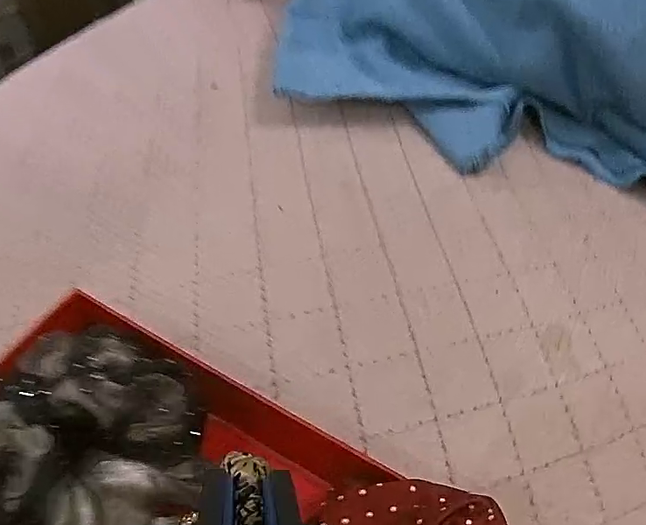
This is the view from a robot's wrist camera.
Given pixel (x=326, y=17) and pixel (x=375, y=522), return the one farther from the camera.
pixel (x=326, y=17)

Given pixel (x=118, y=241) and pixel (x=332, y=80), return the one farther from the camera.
pixel (x=332, y=80)

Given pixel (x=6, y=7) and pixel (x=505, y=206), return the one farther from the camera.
pixel (x=6, y=7)

